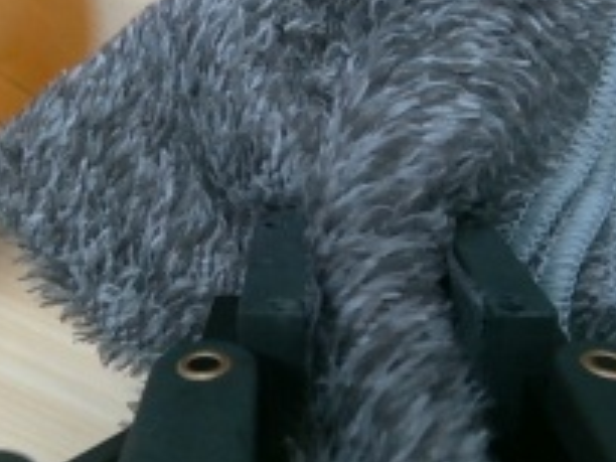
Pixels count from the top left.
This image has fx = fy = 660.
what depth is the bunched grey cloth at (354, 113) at around 0.104 metres
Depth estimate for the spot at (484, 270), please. around 0.085 metres
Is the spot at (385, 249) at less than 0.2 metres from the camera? yes
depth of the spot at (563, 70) around 0.110 metres
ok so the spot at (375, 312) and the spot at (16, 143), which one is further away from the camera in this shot the spot at (16, 143)
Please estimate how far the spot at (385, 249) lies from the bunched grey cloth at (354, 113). around 0.025 metres
